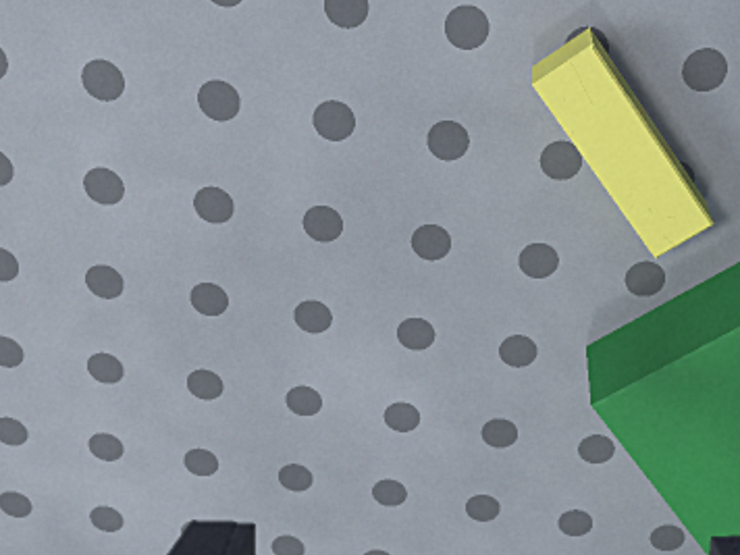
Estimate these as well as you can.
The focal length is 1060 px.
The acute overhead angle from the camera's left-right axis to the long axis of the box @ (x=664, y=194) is 51°.
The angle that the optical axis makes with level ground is 61°.
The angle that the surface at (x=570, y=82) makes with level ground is 0°.
